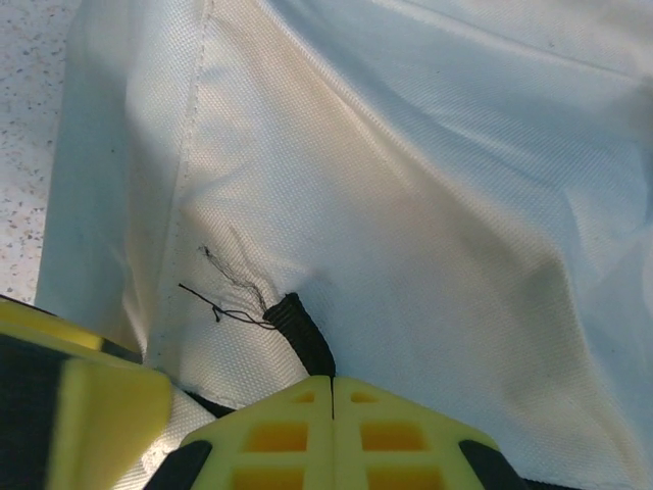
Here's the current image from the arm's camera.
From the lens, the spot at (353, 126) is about 18 cm away.
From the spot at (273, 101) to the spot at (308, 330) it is 10 cm.
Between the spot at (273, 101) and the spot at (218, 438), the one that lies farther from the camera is the spot at (273, 101).
